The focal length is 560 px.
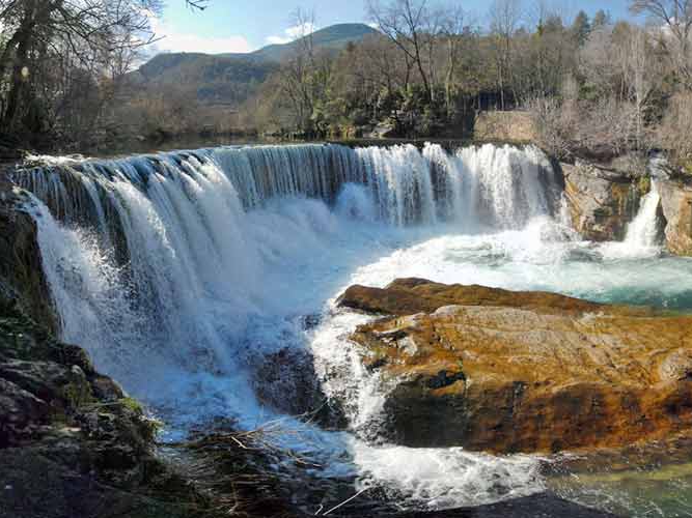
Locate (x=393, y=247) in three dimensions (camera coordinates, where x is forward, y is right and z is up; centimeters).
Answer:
(1364, 117, 29)

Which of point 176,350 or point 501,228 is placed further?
point 501,228

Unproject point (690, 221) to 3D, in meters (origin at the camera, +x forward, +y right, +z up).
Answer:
(12.93, 7.95, 0.87)

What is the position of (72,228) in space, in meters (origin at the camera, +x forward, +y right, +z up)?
(7.56, -3.71, 0.41)

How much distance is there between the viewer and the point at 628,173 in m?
14.5

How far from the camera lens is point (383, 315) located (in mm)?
7556

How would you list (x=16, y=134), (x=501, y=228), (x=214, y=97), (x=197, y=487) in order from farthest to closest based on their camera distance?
(x=214, y=97), (x=501, y=228), (x=16, y=134), (x=197, y=487)

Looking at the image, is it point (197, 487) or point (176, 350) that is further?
point (176, 350)

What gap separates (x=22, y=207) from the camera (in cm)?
643

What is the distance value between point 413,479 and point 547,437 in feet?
4.73

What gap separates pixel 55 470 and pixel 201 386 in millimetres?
4383

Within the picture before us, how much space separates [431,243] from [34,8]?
369 inches

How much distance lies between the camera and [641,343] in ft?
20.6

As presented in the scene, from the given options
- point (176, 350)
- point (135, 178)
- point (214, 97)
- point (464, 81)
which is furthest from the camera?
point (214, 97)

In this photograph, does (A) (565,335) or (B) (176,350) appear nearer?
(A) (565,335)

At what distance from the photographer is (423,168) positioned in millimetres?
15834

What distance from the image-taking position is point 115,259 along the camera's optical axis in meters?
7.76

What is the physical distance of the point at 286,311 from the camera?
8.96 m

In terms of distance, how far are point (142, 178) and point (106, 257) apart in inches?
83.3

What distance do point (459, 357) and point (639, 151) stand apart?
38.1ft

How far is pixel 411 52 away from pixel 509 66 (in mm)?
8431

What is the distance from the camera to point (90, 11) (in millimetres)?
8638

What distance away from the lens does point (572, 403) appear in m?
5.52
